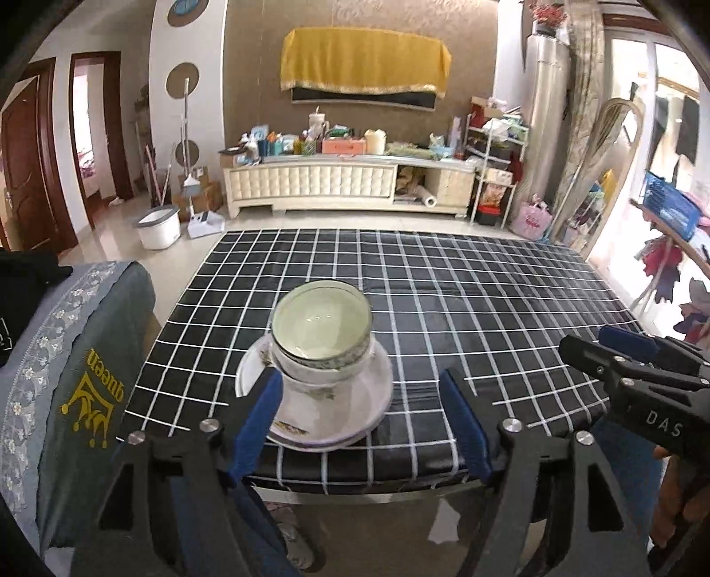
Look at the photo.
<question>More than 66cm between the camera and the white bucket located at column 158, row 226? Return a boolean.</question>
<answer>True</answer>
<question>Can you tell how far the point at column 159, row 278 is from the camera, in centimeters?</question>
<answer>Looks like 116.5cm.</answer>
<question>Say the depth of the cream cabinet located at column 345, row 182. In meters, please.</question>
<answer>Estimated at 1.665m.</answer>
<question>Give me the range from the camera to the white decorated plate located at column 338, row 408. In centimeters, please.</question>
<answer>The camera is 29.4cm from the white decorated plate located at column 338, row 408.</answer>
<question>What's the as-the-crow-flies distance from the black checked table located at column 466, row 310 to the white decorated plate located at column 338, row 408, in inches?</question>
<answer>They're about 11.9in apart.</answer>
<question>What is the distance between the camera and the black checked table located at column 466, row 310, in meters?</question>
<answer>Its depth is about 0.473m.</answer>
